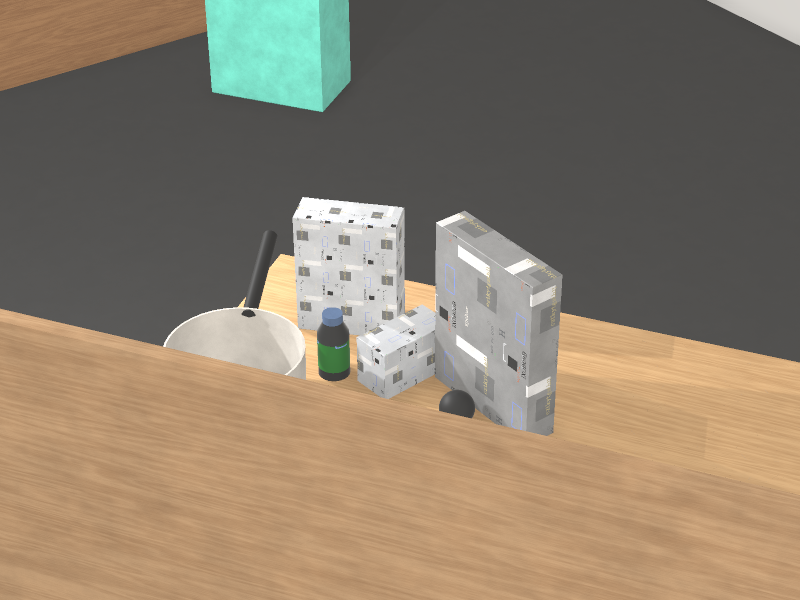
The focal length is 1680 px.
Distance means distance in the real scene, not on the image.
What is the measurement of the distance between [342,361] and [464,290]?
0.24 metres

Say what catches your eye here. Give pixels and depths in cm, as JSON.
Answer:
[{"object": "box", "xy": [349, 262], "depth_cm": 249.8}]

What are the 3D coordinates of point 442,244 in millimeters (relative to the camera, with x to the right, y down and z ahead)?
(59, -77, 2336)

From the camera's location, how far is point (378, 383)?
2433 mm

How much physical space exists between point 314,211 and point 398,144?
246.2cm

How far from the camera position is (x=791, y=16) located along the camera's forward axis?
5.43 m

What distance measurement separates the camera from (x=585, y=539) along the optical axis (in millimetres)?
1631

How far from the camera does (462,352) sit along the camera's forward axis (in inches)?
94.27

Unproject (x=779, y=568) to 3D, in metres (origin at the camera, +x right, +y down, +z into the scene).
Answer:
(0.353, 0.250, 1.562)

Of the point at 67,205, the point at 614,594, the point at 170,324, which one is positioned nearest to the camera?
the point at 614,594

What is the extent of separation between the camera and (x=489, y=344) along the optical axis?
2329 mm

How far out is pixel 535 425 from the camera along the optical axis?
2339mm

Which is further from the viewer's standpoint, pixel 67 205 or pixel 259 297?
pixel 67 205

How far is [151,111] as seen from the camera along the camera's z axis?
5102 mm

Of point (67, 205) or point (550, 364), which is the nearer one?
point (550, 364)

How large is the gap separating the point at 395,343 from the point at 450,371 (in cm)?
9.3

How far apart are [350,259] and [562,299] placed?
183.1cm

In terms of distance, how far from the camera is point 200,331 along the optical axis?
2.43m
